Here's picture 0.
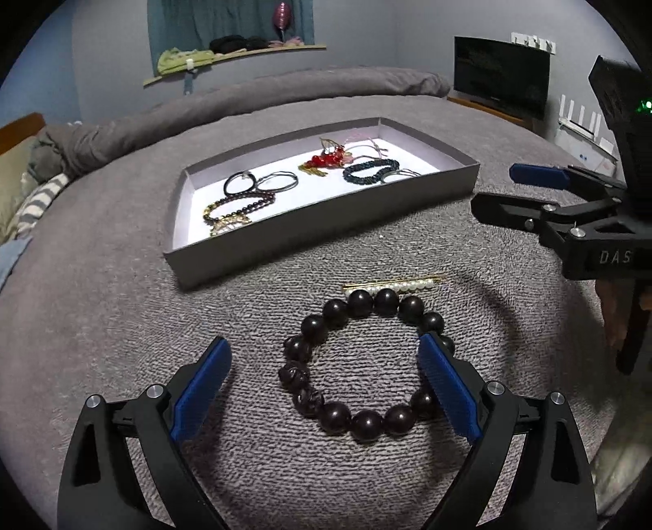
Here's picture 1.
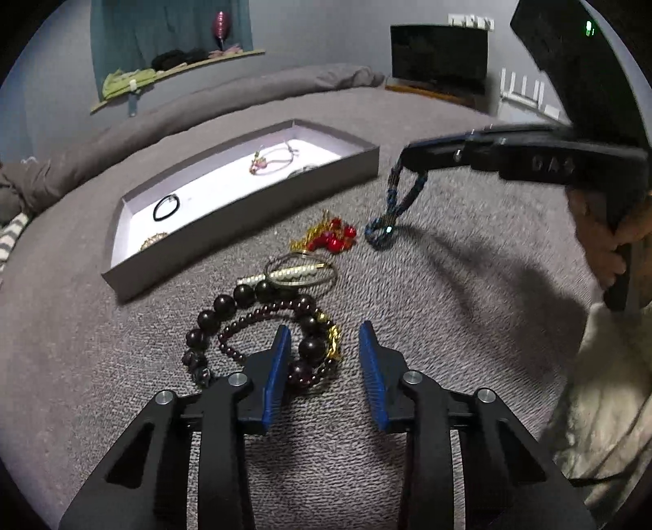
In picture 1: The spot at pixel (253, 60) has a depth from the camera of one hundred fifty-eight centimetres.
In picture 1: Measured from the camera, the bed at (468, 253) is seventeen centimetres away.
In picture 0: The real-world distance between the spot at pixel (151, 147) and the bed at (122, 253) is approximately fifty-seven centimetres.
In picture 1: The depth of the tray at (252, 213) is twenty centimetres.
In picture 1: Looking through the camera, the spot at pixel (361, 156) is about twenty-three centimetres away.
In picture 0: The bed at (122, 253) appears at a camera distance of twenty centimetres.
